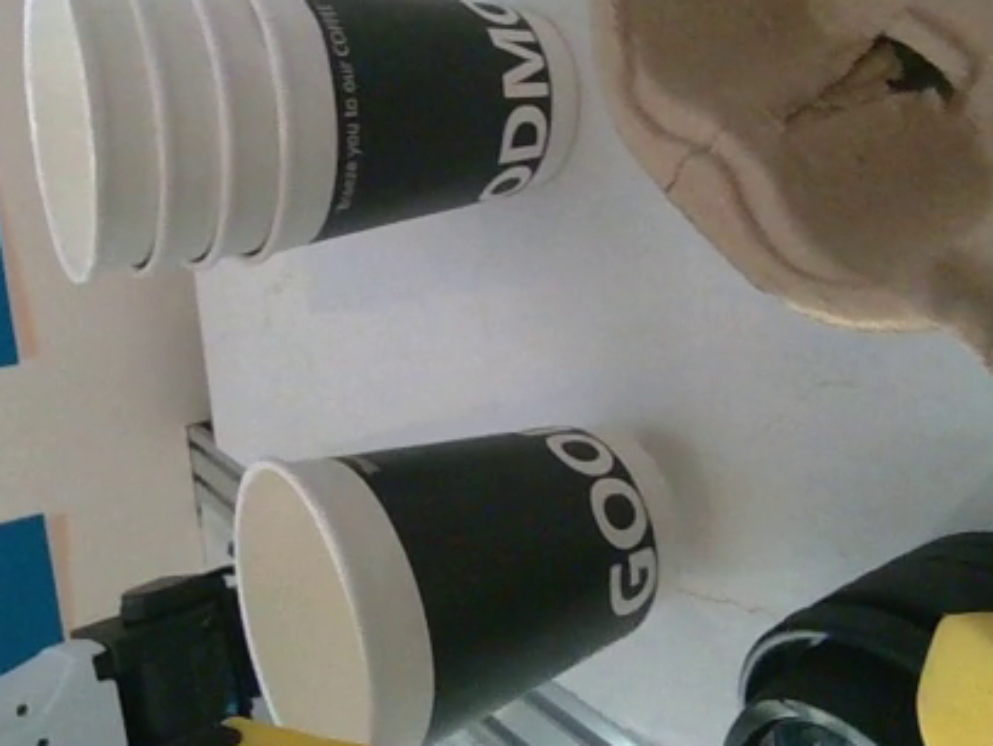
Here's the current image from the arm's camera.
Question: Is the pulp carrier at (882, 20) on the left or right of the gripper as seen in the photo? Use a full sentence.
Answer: From the hand's current position, the pulp carrier at (882, 20) is to the right.

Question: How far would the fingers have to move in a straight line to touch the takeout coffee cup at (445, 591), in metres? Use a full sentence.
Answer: The takeout coffee cup at (445, 591) lies roughly 0.134 metres from the fingertips.

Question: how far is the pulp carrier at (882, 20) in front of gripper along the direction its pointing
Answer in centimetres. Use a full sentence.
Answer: Along where the gripper points, the separation between its tips and the pulp carrier at (882, 20) is 11.3 centimetres.

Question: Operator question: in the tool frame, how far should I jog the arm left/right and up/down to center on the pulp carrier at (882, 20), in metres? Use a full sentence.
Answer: To center the pulp carrier at (882, 20) on the tool axis, the gripper moves 0.079 metres to the right and 0.041 metres up.

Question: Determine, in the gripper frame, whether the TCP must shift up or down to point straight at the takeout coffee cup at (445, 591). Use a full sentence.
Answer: For pointing at the takeout coffee cup at (445, 591), the required vertical shift in gripper coordinates is down.

